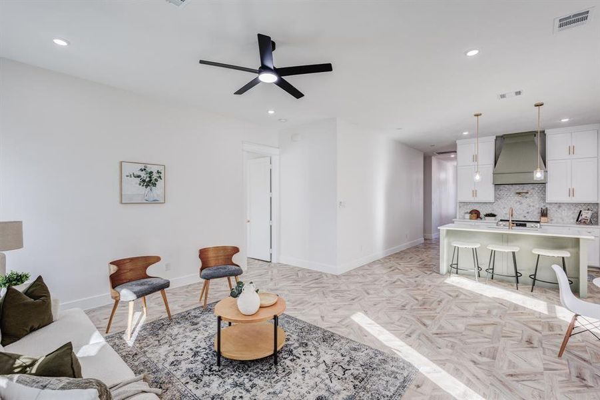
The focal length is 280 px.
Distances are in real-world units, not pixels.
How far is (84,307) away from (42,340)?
6.07ft

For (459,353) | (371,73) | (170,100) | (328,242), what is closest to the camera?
(459,353)

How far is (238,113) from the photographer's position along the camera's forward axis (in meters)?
4.93

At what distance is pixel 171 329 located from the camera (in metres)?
3.04

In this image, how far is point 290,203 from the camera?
235 inches

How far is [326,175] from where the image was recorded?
5.34 m

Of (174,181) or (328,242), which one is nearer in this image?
(174,181)

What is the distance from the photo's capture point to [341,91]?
3910mm

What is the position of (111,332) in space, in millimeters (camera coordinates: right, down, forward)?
(-2005, 1406, 2963)

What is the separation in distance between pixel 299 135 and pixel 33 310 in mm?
4712

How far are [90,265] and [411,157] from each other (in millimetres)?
7623

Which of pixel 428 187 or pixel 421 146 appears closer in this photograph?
pixel 421 146

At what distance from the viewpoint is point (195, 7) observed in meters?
2.21

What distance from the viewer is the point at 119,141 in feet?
12.6

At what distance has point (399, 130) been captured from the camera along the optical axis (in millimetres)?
6156

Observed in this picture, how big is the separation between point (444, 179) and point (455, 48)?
8589 mm

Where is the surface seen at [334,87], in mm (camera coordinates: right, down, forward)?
(472, -1529, 3795)

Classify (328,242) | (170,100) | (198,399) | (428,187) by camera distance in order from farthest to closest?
(428,187) → (328,242) → (170,100) → (198,399)

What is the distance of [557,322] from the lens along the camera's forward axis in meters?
3.23

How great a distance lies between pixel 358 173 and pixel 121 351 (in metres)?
4.77

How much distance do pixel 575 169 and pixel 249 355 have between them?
740 cm

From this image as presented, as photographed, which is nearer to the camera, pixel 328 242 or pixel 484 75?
pixel 484 75

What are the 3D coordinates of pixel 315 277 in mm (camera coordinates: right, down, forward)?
(291, 1400, 5070)
